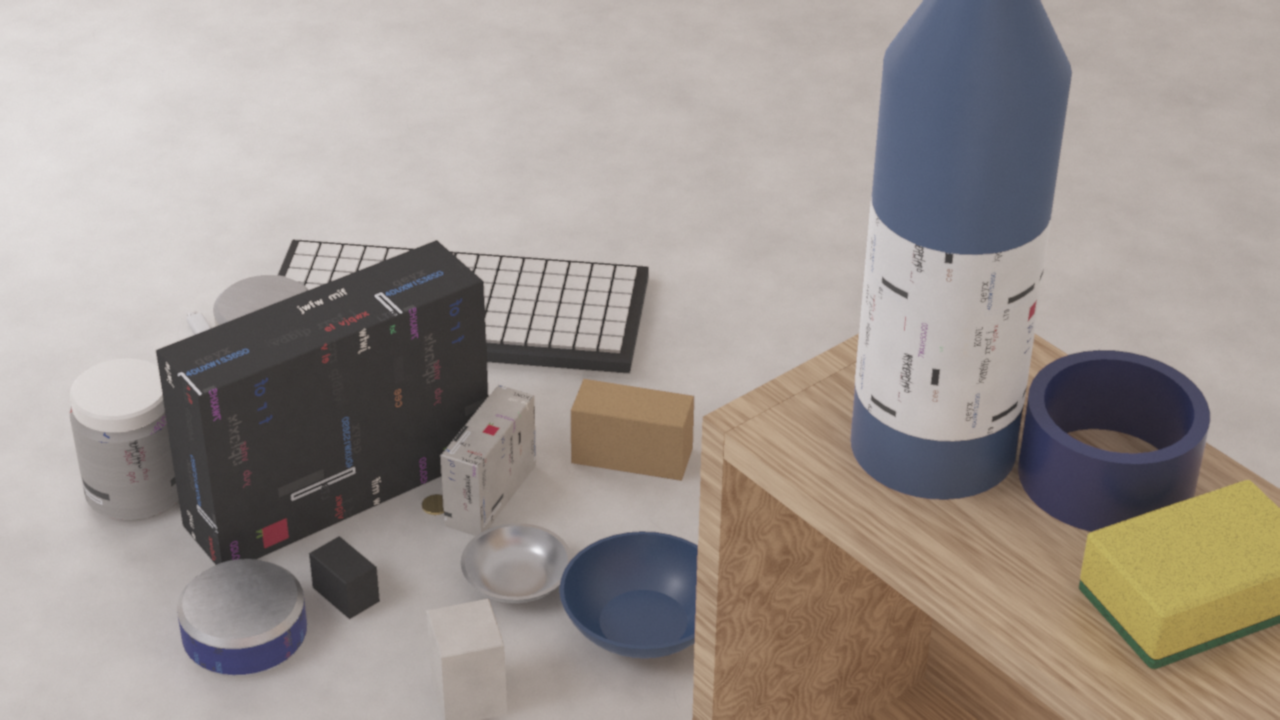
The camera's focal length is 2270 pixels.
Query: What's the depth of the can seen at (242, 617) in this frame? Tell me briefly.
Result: That's 1.52 m.
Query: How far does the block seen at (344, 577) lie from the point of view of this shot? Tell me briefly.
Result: It's 1.55 m away.
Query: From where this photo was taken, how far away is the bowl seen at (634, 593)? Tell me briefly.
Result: The depth is 1.58 m.
